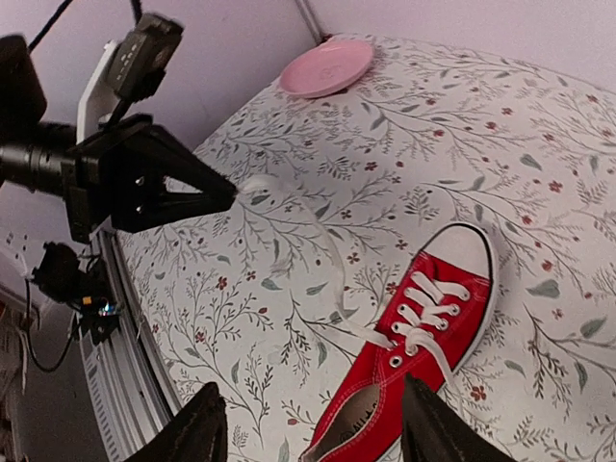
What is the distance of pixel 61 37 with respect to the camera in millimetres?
424

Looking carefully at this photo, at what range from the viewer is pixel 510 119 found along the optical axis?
14.38 inches

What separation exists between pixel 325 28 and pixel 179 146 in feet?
2.351

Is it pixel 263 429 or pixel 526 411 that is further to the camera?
pixel 263 429

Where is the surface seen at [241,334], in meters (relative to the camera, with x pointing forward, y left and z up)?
(0.361, 0.079, -0.122)

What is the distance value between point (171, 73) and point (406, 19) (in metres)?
0.501

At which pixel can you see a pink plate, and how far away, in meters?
[327,67], 0.613 meters

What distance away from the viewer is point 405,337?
24.2cm

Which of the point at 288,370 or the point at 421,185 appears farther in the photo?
the point at 421,185

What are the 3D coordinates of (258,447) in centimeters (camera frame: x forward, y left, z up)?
(27.6, 5.1, -21.8)

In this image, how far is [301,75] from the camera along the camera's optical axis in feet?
2.069

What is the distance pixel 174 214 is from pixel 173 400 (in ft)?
0.891

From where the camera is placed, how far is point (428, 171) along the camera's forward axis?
14.87 inches

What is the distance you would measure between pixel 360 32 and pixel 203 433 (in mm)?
798

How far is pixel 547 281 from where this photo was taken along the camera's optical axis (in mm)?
250

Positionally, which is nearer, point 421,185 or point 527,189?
point 527,189

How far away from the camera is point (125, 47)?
0.147 meters

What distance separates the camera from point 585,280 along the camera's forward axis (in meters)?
0.230
